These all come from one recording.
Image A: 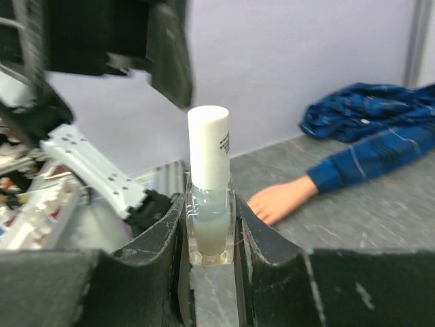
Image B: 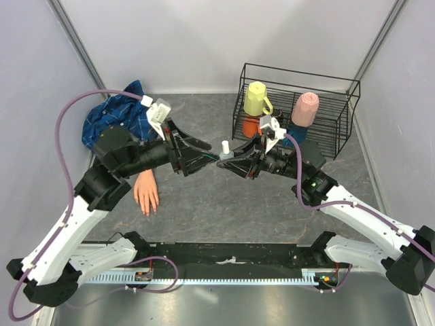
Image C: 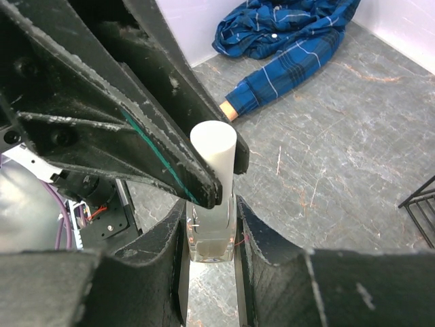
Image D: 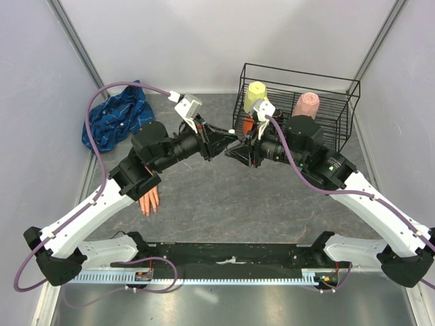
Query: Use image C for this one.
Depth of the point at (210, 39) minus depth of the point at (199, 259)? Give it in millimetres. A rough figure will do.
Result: 653
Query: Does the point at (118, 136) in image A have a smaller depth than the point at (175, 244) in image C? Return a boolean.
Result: False
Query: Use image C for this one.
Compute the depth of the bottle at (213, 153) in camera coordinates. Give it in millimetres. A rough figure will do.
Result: 86
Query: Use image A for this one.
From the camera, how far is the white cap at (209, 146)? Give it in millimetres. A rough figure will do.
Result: 98
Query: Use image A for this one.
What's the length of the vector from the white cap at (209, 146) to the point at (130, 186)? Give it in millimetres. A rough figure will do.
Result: 425
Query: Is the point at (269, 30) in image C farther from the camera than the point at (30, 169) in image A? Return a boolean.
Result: False
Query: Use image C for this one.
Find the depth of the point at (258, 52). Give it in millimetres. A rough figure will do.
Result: 683
